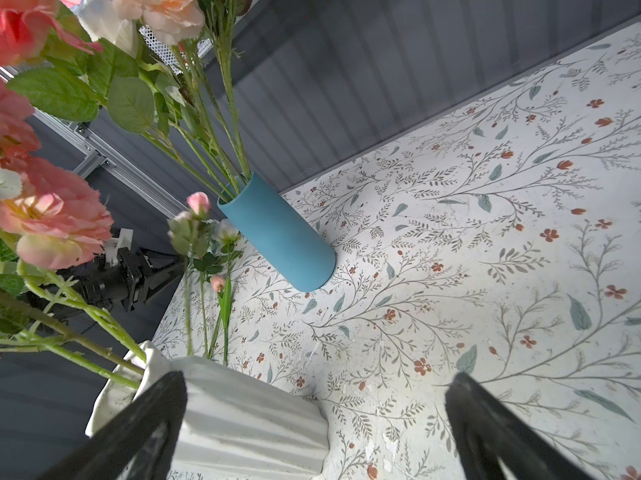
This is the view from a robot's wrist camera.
If they were exactly equal in size, which would fill more of the frame: the pink bloom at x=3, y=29 or the blue vase at x=297, y=252?
Answer: the pink bloom
Relative to the gripper in the camera image, which side does the pink bloom occupy, right or left?
Answer: left
Consider two claims. First: the pink bloom is farther from the lens than the blue vase at x=297, y=252. Second: the blue vase at x=297, y=252 is farther from the lens than the pink bloom. Which one is wrong, the first claim or the second claim?
Answer: the first claim
Picture a shutter sliding up over the image from the bottom. Which gets covered first: the pink bloom or the white vase at x=254, y=431?
Answer: the white vase
Suppose the image is cut down the middle and the two halves trade places. Would the pink bloom then sit in the right-hand half?
Answer: yes
Treated as a south-up map, would the pink bloom lie to the south of the blue vase at x=297, y=252?
Answer: yes
